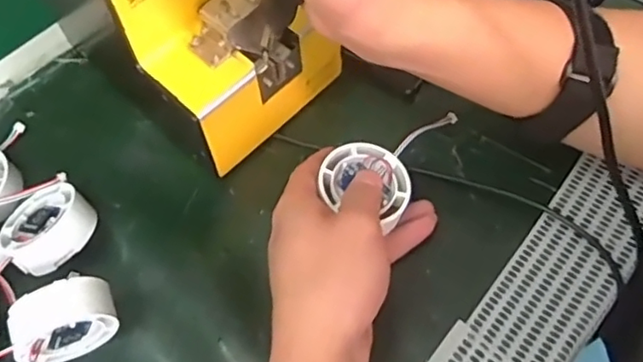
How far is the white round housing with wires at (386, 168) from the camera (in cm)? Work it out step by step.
Opposite edges: (451, 112), (382, 233)
Physical span ≈ 8.8 cm
Span in pixels = √((451 - 382)² + (233 - 112)²) = 139 px
Focal length ≈ 590 px
Depth = focal length × physical span / span in pixels = 590 × 8.8 / 139 = 37.4 cm
